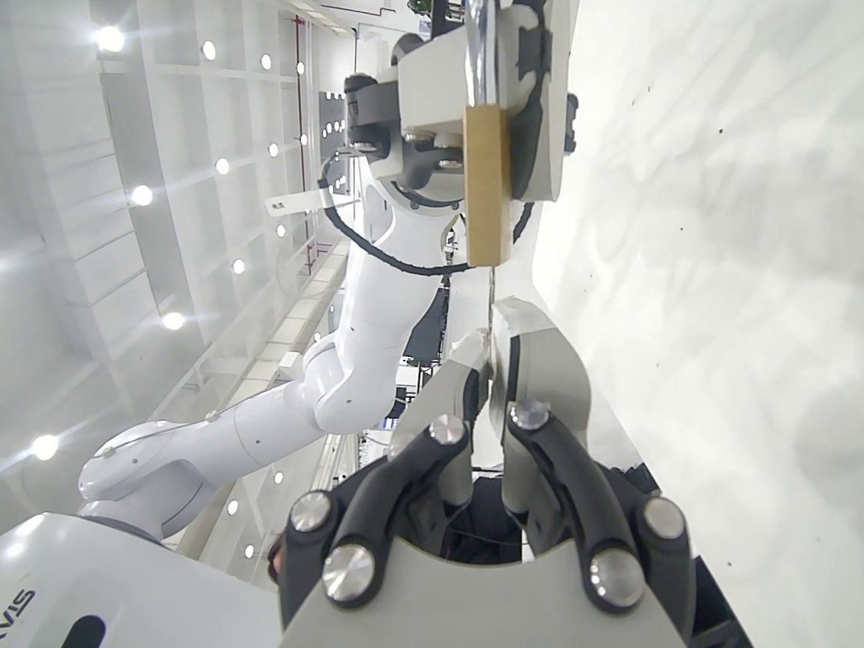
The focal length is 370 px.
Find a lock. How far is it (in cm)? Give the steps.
Pixel: (485, 187)
Edges: (462, 121), (507, 120)
Apparent size = √((507 - 462)² + (121 - 120)²) = 45 px
Physical size ≈ 1.0 cm
Depth = focal length × physical size / apparent size = 370 × 1.0 / 45 = 8.2 cm
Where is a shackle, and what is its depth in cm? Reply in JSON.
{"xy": [478, 19], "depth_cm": 7.6}
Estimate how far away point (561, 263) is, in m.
0.45
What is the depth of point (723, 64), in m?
0.21
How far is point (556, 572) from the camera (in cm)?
5.9
